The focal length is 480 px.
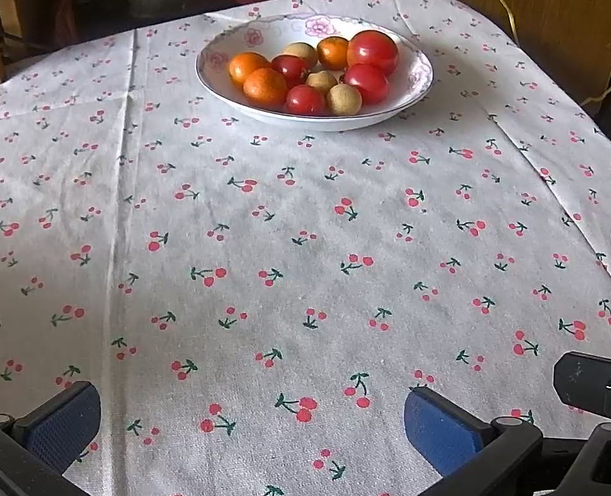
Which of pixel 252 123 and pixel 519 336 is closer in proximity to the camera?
pixel 519 336

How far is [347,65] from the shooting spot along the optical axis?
1.275ft

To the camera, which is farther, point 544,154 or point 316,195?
point 544,154

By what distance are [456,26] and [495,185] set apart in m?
0.266

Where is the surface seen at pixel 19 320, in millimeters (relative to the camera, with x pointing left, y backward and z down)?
(154, -227, 38)

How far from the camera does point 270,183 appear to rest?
1.009 ft

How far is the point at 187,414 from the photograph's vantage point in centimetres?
20.3

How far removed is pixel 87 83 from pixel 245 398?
340 millimetres

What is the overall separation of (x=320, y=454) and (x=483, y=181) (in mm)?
214

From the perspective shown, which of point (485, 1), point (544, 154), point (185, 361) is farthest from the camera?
point (485, 1)

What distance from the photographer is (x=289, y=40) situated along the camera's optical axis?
41.7 cm

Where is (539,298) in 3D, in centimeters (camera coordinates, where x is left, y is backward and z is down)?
(-13.5, -25.3, 2.6)

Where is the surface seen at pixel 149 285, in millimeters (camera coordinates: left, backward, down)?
(83, -249, 20)

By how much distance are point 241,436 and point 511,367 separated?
0.137 metres

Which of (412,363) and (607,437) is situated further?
(412,363)

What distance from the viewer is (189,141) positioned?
336 millimetres

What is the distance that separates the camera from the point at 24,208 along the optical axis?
285 millimetres

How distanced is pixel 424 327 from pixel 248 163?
6.32 inches

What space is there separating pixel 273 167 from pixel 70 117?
7.27 inches

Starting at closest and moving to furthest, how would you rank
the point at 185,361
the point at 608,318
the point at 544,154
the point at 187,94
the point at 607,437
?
the point at 607,437
the point at 185,361
the point at 608,318
the point at 544,154
the point at 187,94

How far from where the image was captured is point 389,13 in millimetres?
482

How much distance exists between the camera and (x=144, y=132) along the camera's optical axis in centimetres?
34.3

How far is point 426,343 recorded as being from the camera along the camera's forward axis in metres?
0.233
